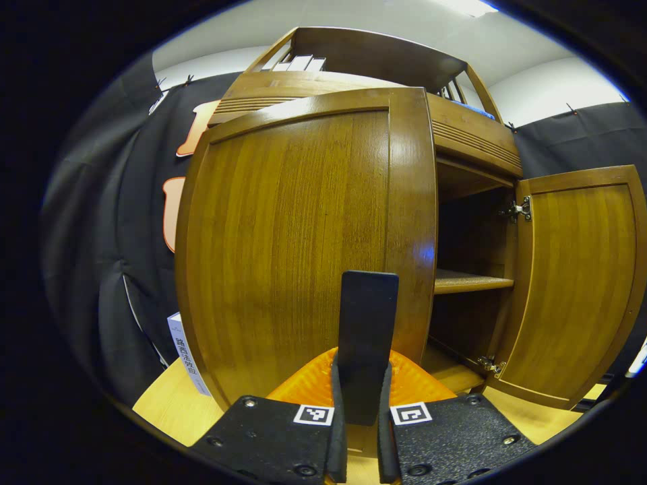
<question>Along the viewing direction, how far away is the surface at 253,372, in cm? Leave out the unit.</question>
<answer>17.9</answer>
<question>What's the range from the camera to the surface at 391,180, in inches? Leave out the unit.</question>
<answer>5.6</answer>
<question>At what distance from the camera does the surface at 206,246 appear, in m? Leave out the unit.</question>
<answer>0.196</answer>
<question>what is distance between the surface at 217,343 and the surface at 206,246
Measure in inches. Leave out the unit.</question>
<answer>4.6</answer>
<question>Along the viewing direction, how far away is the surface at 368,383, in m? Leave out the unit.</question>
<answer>0.096</answer>
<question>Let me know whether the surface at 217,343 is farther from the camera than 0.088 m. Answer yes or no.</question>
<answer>Yes</answer>
